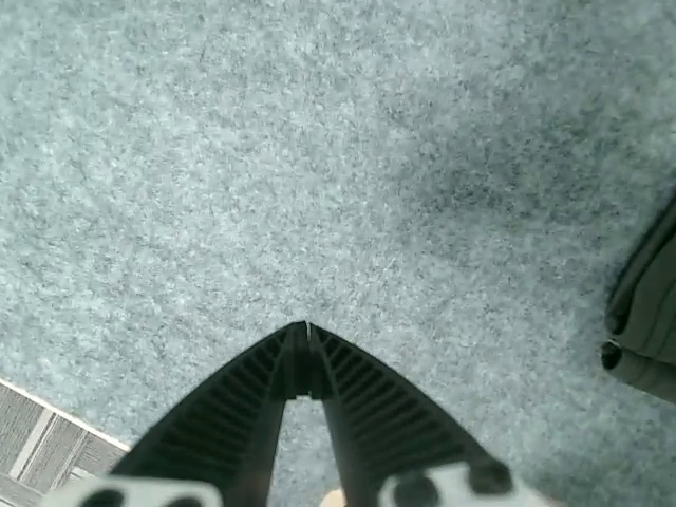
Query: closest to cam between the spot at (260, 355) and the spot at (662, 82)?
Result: the spot at (260, 355)
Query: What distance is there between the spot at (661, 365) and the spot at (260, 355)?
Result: 17.9 cm
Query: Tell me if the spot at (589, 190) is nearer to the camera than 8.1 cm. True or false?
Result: false
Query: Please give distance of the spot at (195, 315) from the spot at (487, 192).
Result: 13.3 cm
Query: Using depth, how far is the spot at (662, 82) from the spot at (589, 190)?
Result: 4.5 cm
